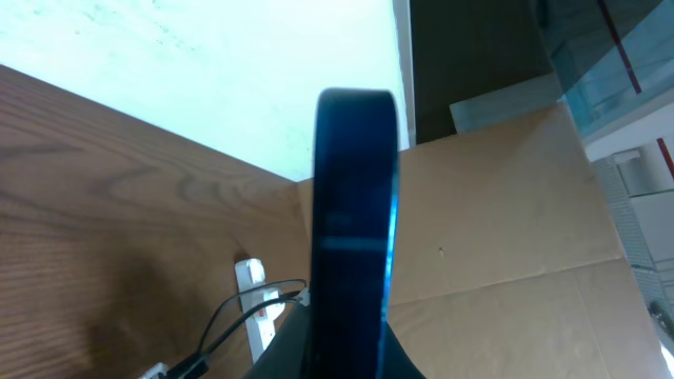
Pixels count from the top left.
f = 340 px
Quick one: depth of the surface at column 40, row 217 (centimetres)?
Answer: 30.0 centimetres
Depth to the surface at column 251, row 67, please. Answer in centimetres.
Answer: 40.8 centimetres
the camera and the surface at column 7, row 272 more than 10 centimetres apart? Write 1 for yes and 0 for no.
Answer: 1
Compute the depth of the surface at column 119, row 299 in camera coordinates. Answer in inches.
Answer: 14.0 inches
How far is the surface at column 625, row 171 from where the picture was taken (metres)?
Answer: 3.071 metres
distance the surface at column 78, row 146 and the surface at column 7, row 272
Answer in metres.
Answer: 0.142 metres
